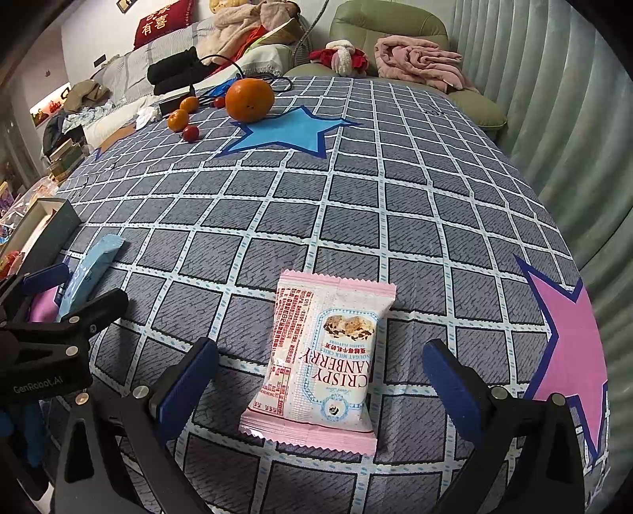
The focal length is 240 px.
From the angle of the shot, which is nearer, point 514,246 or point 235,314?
point 235,314

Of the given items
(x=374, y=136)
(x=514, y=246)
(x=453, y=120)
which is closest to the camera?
(x=514, y=246)

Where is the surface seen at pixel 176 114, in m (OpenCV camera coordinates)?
(-0.213, -0.232, 0.262)

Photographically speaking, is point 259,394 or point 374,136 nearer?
point 259,394

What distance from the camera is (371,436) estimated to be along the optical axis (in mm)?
78

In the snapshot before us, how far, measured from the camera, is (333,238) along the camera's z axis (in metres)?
0.15

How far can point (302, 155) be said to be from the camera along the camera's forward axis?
0.21 m

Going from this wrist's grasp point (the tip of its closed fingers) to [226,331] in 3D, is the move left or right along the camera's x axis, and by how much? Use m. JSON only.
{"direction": "left", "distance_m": 0.048}

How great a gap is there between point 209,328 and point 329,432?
0.08 meters

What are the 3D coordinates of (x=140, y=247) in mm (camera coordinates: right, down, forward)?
(-135, -17, 148)

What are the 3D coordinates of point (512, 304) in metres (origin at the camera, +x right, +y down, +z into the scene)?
(0.125, 0.022, 0.121)

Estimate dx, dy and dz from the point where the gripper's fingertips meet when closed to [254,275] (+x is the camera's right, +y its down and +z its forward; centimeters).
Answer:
(-3.7, -3.3, 0.5)

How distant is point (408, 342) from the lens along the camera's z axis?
0.370 feet

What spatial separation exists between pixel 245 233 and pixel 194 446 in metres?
0.13

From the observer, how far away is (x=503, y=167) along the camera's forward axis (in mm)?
225

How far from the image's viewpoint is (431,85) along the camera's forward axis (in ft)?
2.63

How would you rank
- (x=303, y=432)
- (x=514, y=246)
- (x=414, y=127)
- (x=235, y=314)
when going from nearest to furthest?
1. (x=303, y=432)
2. (x=235, y=314)
3. (x=514, y=246)
4. (x=414, y=127)

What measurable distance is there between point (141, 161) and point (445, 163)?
37.1 cm

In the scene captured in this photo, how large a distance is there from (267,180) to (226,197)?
0.120 feet

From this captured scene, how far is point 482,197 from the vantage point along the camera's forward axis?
0.18 m

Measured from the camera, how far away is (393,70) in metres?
0.85

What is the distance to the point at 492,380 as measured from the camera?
96 mm

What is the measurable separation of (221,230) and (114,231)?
11.7cm

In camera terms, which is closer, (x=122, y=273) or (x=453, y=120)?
(x=122, y=273)

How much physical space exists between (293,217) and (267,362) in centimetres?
9.4

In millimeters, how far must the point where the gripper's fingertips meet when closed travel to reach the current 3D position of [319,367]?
40

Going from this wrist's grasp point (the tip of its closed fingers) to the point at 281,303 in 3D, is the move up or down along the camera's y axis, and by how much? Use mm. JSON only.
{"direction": "up", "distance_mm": 21}
